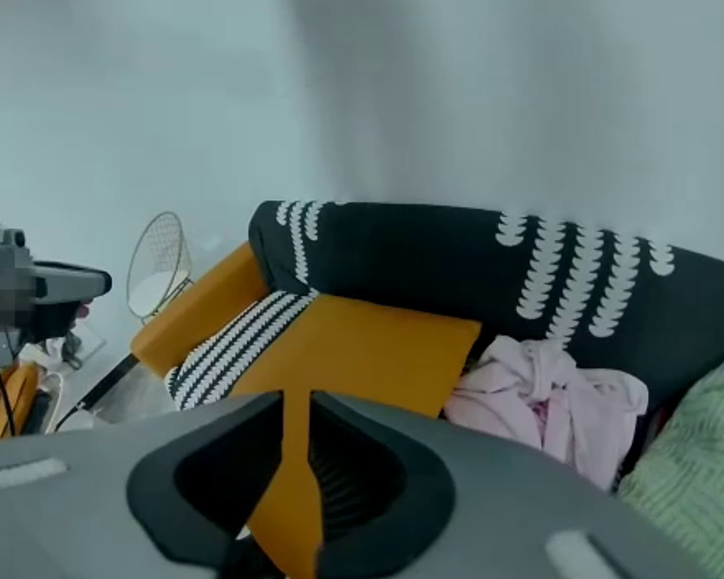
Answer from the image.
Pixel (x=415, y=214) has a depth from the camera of 54.0 cm.
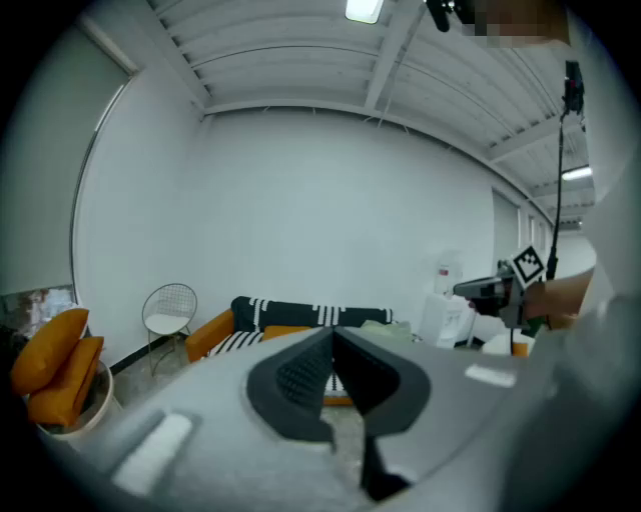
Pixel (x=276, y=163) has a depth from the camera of 145.3 cm.
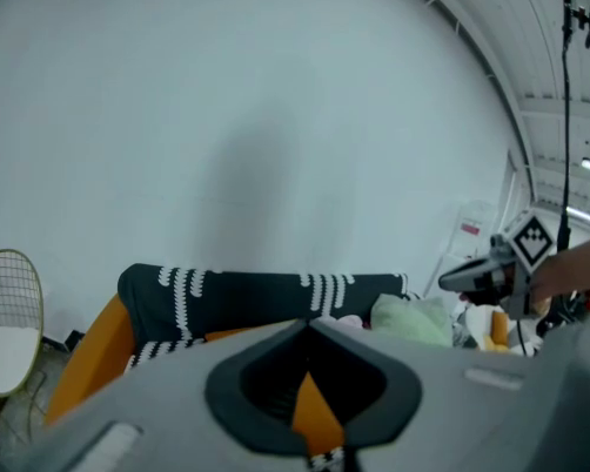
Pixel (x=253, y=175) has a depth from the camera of 68.9 cm.
